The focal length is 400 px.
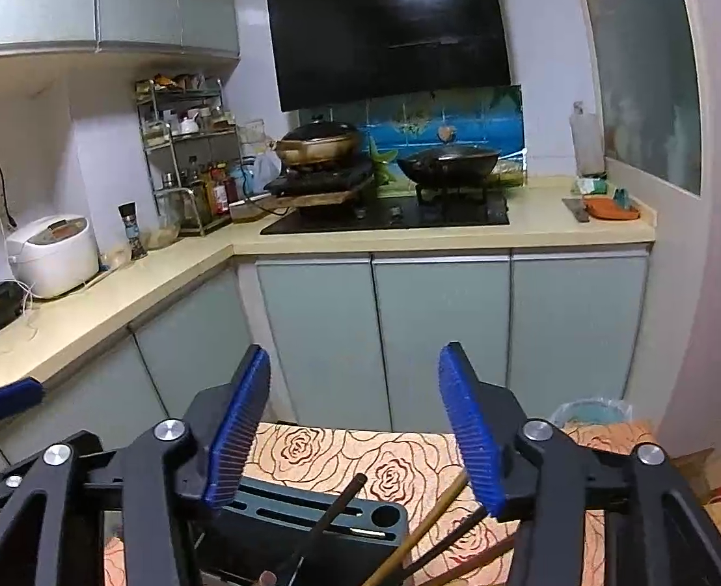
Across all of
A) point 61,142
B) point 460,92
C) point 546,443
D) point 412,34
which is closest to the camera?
point 546,443

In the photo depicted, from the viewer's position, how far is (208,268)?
106.6cm

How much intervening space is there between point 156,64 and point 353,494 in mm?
1514

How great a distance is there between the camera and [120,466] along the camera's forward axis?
7.4 centimetres

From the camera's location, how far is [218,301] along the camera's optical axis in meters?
1.139

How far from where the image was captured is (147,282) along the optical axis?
0.927 meters

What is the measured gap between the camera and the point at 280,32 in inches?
49.26

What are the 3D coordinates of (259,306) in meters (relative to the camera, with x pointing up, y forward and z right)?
(-0.047, 1.251, -0.319)

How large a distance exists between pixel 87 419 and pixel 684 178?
4.485ft

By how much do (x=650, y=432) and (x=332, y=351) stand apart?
94.9 cm

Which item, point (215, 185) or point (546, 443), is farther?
point (215, 185)

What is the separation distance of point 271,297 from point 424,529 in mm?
1085

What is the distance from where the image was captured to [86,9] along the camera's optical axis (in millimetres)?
711

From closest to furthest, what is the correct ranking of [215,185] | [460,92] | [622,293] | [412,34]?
[622,293]
[412,34]
[460,92]
[215,185]

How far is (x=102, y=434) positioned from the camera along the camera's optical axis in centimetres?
71.4

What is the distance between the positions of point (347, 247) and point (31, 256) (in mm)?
887

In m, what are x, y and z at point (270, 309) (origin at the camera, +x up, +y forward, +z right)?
(-0.054, 1.243, -0.283)

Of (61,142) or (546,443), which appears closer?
(546,443)

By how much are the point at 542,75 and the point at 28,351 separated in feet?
5.650

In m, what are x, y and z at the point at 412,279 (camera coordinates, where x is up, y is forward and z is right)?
(0.036, 1.052, 0.138)

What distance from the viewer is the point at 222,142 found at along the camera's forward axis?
59.63 inches

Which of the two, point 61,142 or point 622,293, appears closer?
point 622,293

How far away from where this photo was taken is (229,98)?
5.062 ft
